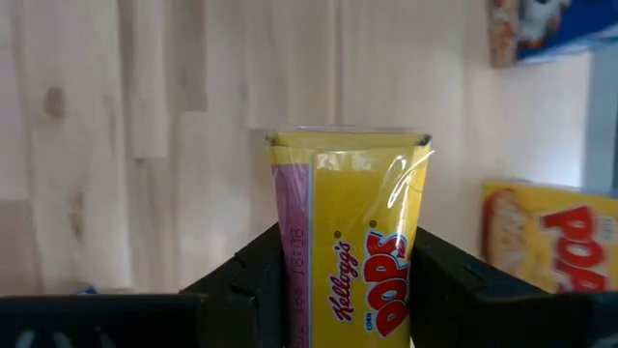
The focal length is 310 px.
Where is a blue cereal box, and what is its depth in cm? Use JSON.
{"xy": [542, 29], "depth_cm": 18.3}
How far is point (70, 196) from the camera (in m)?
0.330
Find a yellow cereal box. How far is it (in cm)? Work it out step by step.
Location: (349, 174)
Endpoints: (282, 239), (413, 239)
Size in the image = 413 − 282 = 131 px
Real size ≈ 3.2 cm
Depth = focal length × real size ÷ size in the image = 310 × 3.2 ÷ 131 = 7.6 cm
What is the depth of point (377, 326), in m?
0.075
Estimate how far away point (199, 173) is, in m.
0.348
